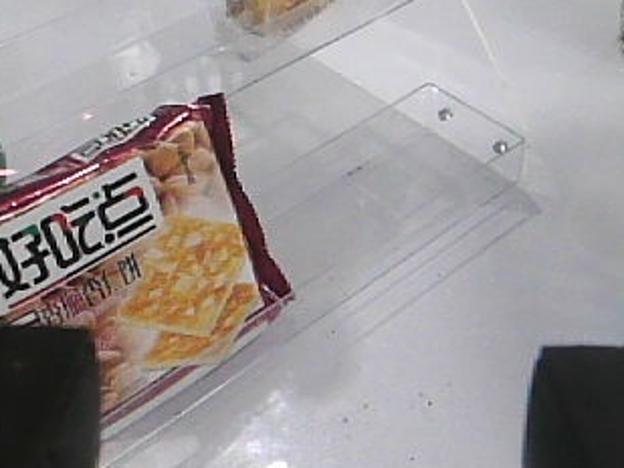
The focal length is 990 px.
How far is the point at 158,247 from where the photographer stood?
43.5cm

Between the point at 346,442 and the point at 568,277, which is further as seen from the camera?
the point at 568,277

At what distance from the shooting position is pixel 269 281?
493 millimetres

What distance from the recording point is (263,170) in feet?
1.965

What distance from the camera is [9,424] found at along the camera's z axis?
0.308 feet

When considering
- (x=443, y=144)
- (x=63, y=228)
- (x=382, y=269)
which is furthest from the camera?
(x=443, y=144)

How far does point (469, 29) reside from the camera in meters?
0.699

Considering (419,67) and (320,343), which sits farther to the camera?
(419,67)

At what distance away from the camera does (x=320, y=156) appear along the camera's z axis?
0.606 m

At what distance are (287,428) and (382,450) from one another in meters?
0.045

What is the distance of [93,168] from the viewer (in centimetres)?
41.0

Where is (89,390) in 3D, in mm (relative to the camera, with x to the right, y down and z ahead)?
(-24, 17, 108)

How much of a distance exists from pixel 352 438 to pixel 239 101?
27.1 centimetres

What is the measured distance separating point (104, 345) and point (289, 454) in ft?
0.321

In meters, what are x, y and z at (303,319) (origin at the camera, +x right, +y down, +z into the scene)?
(-0.004, 0.044, 0.512)

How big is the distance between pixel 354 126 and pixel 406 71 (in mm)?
69

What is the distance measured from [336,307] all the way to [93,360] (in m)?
0.409

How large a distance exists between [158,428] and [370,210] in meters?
0.179

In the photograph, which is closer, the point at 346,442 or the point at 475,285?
the point at 346,442

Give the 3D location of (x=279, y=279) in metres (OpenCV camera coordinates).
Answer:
(-0.016, 0.023, 0.499)

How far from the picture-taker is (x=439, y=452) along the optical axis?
0.454 meters

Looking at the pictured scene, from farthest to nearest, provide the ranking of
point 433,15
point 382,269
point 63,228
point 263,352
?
point 433,15
point 382,269
point 263,352
point 63,228

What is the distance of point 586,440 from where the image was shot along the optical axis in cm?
9.4
